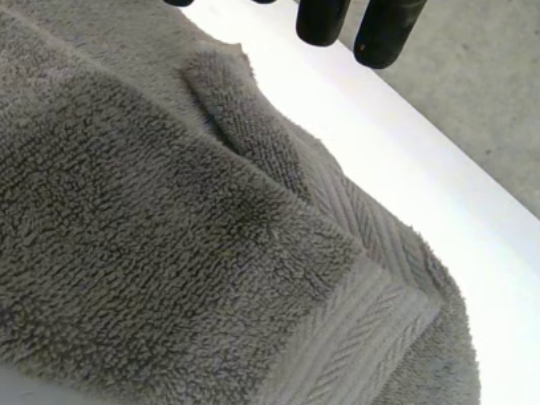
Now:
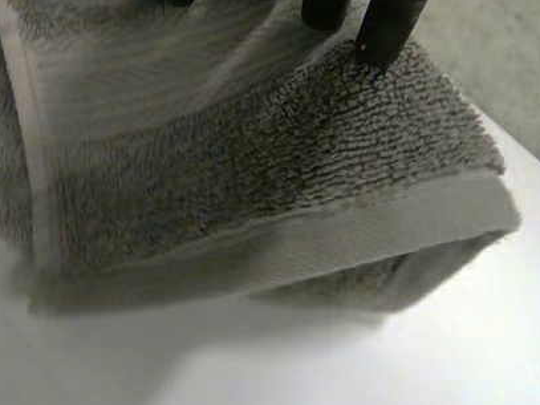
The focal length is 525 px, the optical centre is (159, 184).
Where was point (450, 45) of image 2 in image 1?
[409, 70]
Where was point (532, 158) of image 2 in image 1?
[478, 168]
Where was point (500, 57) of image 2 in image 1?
[451, 81]
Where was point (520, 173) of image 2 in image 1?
[469, 179]
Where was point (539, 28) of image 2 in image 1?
[482, 57]
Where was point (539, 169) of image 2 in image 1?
[484, 177]
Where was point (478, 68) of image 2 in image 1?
[432, 90]
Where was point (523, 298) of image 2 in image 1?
[475, 270]
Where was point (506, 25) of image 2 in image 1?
[455, 54]
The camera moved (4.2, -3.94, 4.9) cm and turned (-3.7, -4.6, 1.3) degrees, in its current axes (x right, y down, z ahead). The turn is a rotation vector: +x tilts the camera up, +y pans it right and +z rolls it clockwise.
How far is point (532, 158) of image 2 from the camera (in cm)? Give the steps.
Match in image 1: (478, 168)
Lens distortion: small
With the camera's turn undone = (478, 168) rotated by (3.7, 4.6, -1.3) degrees = (540, 124)
Disparity in y = 124 - 158 = -34 px
Pixels from centre = 124 - 184 = -60 px
Depth = (focal length * move down - pixels from centre * move ahead) / disparity = (525 * (-3.94) - (-60) * 4.9) / (-34) = (-2068.5 - (-294)) / (-34) = -1774.5 / (-34) = 52.2 cm
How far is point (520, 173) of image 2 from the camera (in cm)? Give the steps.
Match in image 1: (469, 179)
Lens distortion: small
With the camera's turn undone = (469, 179) rotated by (3.7, 4.6, -1.3) degrees = (529, 136)
Disparity in y = 136 - 173 = -37 px
Pixels from centre = 136 - 184 = -48 px
Depth = (focal length * move down - pixels from centre * move ahead) / disparity = (525 * (-3.94) - (-48) * 4.9) / (-37) = (-2068.5 - (-235.2)) / (-37) = -1833.3 / (-37) = 49.5 cm
